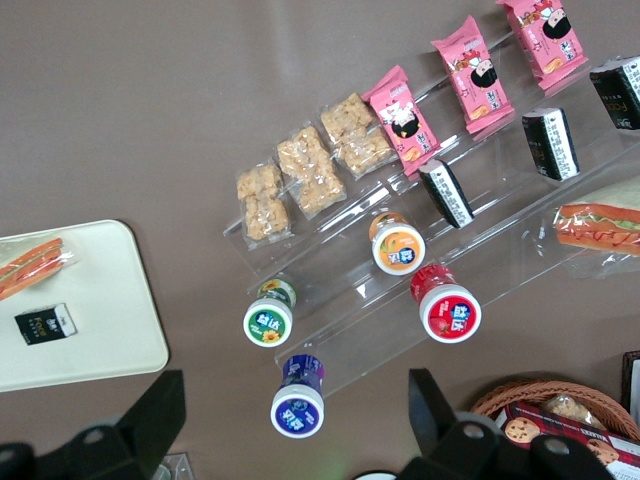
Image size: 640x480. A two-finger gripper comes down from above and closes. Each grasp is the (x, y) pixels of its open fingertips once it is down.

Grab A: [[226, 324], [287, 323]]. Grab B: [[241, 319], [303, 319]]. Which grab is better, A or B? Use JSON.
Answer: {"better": "B", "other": "finger_hits_object"}

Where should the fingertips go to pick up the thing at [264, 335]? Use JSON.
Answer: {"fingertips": [[236, 309], [306, 322]]}

